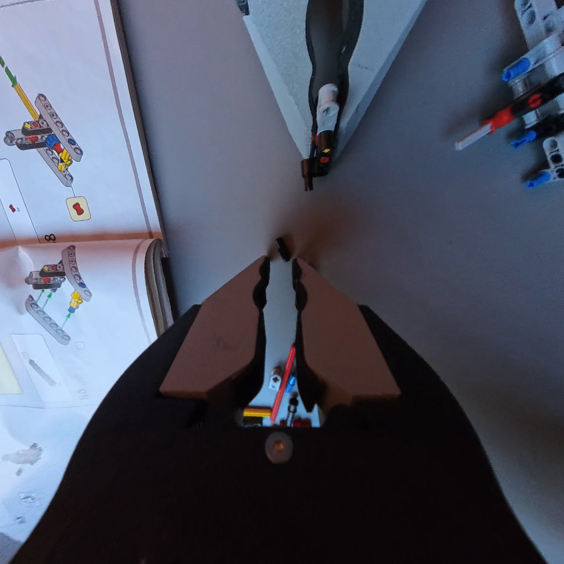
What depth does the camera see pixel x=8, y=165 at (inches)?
5.7in
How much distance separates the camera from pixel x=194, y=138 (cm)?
14.1cm
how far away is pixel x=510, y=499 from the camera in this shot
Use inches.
7.3in
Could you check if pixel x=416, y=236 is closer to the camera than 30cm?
yep
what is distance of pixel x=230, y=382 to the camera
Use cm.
6.7cm
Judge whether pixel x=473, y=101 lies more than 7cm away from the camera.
yep
